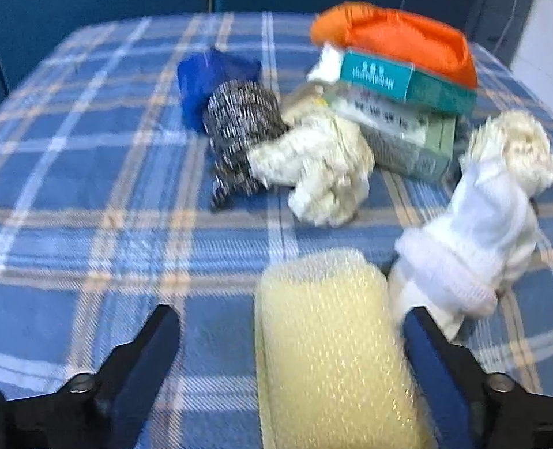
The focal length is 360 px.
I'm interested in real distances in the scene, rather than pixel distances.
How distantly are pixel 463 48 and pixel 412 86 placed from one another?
54 mm

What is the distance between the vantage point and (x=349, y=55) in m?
0.18

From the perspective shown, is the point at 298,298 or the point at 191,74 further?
the point at 191,74

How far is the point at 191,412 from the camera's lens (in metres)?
0.11

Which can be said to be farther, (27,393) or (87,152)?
(87,152)

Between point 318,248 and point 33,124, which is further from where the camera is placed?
point 33,124

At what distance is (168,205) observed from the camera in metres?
0.18

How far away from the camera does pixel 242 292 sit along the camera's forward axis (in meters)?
0.15

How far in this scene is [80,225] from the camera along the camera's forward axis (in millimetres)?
165

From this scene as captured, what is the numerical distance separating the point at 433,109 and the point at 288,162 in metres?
0.12

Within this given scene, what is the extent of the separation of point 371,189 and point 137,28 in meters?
0.35

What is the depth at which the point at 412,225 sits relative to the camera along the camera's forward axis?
0.578 ft

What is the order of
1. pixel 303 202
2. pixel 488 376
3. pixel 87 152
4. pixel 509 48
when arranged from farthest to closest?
1. pixel 509 48
2. pixel 87 152
3. pixel 303 202
4. pixel 488 376

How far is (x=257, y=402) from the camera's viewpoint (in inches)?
4.65

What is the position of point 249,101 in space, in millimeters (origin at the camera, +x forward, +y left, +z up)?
(176, 14, 63)

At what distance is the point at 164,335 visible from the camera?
0.10 metres

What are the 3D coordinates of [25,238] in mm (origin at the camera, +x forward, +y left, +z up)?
(157, 136, -8)

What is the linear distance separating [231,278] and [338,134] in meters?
0.08

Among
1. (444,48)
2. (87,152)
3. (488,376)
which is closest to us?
(488,376)

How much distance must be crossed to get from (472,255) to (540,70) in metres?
1.47

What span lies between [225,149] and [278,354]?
10.1 cm

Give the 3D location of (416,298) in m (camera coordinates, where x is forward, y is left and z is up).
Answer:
(0.126, -0.053, -0.028)

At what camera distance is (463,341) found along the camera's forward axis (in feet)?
0.43
